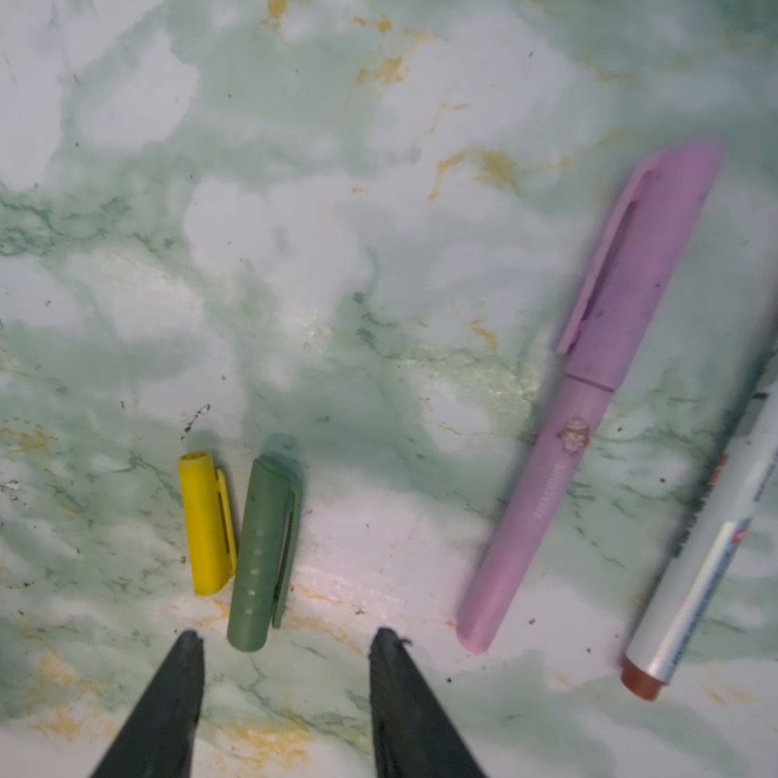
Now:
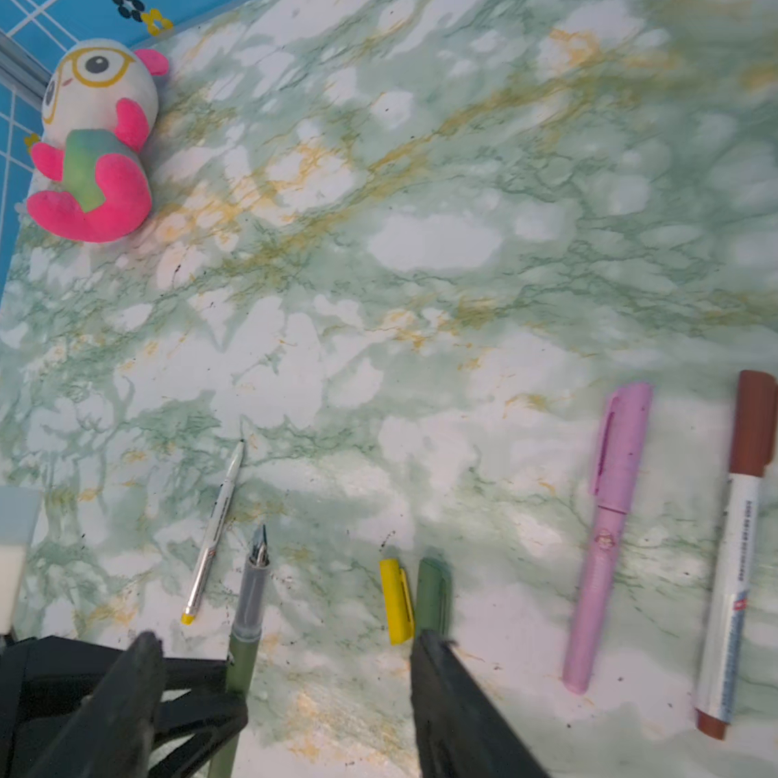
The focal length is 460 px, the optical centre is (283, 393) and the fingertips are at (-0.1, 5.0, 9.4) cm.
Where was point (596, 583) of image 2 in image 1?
[544, 503]
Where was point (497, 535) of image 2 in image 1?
[387, 417]
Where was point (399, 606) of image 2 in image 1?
[212, 531]
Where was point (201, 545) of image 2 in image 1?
out of view
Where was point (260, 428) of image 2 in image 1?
out of view
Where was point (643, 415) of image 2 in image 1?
[696, 211]
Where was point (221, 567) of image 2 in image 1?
out of view
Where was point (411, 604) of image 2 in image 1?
[235, 527]
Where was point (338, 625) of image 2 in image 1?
[107, 557]
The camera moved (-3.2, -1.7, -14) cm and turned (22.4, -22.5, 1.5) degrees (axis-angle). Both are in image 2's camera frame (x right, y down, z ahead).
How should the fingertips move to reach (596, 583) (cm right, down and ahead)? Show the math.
Match in image 1: (544, 503)
Lens distortion: small
Without the rotation = (544, 503) rotated by (-22.4, 22.5, -1.5) degrees = (1025, 836)
Shift in x = 1025 - 596 = 429 px
Pixels from centre = 1025 - 283 = 742 px
Depth = (focal length * move right - pixels from centre * move ahead) / shift = (460 * (-3.2) - 742 * (-14)) / 429 = (-1472 - (-10388)) / 429 = 8916 / 429 = 20.8 cm
Right of the camera: about 14.1 cm
Down from the camera: about 8.1 cm
From the fingertips = (right, down, depth) - fingertips = (14.1, 8.1, 20.8) - (-0.1, 5.0, 9.4) = (14.2, 3.1, 11.4) cm
Between the fingers? no
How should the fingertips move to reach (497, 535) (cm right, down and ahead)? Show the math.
Match in image 1: (387, 417)
Lens distortion: small
Without the rotation = (387, 417) rotated by (-22.4, 22.5, -1.5) degrees = (643, 634)
Shift in x = 643 - 497 = 146 px
Pixels from centre = 643 - 283 = 360 px
Depth = (focal length * move right - pixels from centre * move ahead) / shift = (460 * (-3.2) - 360 * (-14)) / 146 = (-1472 - (-5040)) / 146 = 3568 / 146 = 24.4 cm
Right of the camera: about 11.3 cm
Down from the camera: about 7.1 cm
From the fingertips = (right, down, depth) - fingertips = (11.3, 7.1, 24.4) - (-0.1, 5.0, 9.4) = (11.4, 2.1, 15.0) cm
Between the fingers? no
